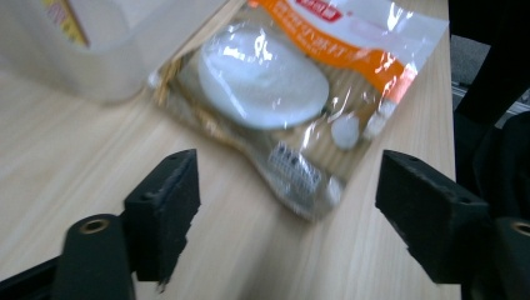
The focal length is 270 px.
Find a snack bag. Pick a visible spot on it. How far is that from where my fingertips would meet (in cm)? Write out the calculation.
Where the fingertips would meet: pixel (288, 168), depth ≈ 11.4 cm
Snack bag: pixel (291, 81), depth ≈ 18.8 cm
Ahead = object depth - fingertip depth = 18.8 - 11.4 = 7.4 cm
Right of the fingertips ≈ 0.9 cm
Down from the fingertips ≈ -5.5 cm
Distance = sqrt(ahead^2 + right^2 + down^2) = sqrt(7.4^2 + 0.9^2 + (-5.5)^2) = 9.3 cm
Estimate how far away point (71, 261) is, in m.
0.053
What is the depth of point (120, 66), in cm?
16.7
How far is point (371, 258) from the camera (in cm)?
15.2
